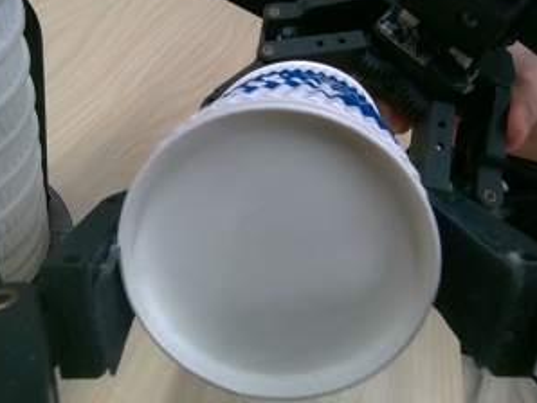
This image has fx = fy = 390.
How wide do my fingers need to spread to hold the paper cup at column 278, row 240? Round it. 6 centimetres.
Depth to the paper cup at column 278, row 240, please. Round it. 8 centimetres.
